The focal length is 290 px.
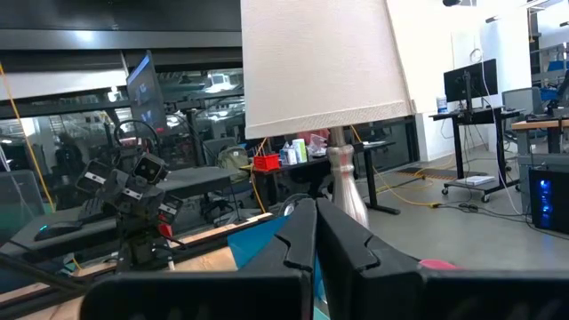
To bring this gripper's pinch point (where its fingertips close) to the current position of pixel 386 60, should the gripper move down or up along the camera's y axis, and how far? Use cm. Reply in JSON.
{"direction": "up", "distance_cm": 12.2}

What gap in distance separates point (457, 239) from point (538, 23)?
3584mm

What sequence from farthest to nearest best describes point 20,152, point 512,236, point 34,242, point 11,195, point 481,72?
point 20,152
point 481,72
point 11,195
point 512,236
point 34,242

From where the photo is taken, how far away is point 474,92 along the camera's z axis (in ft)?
8.896

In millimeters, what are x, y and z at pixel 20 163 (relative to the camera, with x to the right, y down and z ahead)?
(-2707, 28, 2870)

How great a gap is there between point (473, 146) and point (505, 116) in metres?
1.316

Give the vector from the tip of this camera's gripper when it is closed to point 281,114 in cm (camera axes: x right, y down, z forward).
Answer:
(-2.0, -6.8, 20.4)

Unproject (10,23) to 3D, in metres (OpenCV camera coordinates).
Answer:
(-2.663, -1.302, 2.729)

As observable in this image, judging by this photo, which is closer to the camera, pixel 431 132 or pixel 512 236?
pixel 512 236

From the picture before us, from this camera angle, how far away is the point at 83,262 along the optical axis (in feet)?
2.893

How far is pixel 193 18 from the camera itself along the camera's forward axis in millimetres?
3351

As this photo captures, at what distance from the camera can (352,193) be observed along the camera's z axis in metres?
0.404

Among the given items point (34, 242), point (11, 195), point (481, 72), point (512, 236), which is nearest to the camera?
point (34, 242)

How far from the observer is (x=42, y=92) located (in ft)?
9.483

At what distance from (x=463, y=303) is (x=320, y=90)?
273 mm

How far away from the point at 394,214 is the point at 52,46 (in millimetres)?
3757

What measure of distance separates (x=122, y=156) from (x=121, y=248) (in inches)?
10.93

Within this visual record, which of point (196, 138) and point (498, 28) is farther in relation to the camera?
point (498, 28)

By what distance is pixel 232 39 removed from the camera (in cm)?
354.4

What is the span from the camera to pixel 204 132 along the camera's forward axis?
346.3 centimetres

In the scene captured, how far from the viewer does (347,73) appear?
0.290 metres

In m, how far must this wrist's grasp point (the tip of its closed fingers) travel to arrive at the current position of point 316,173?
2.802

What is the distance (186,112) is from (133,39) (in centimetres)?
94.7

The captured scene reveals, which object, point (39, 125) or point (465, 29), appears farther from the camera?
point (465, 29)

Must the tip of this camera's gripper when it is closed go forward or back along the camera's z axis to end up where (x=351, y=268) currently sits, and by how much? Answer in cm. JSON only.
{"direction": "back", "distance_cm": 4.7}

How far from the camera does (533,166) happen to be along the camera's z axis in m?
2.095

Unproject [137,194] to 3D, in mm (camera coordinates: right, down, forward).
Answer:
(-286, 64, 539)
